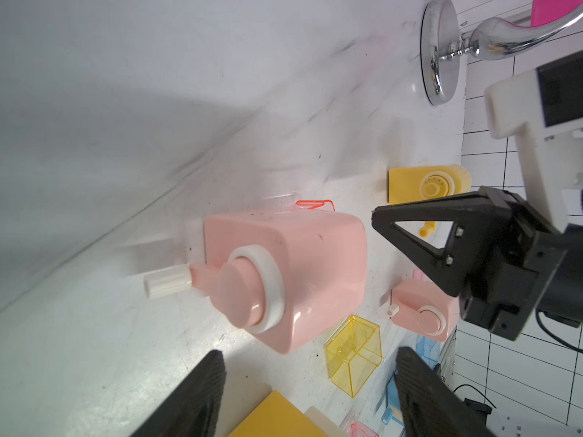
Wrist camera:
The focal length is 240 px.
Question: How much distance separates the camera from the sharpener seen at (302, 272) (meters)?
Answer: 0.102

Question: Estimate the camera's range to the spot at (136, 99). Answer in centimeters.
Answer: 11.9

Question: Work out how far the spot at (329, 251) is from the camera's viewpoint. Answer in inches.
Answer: 4.5

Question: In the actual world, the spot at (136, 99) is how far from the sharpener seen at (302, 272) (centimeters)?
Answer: 11.1

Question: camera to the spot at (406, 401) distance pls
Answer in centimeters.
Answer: 8.2

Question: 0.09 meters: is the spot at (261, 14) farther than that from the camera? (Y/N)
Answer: Y

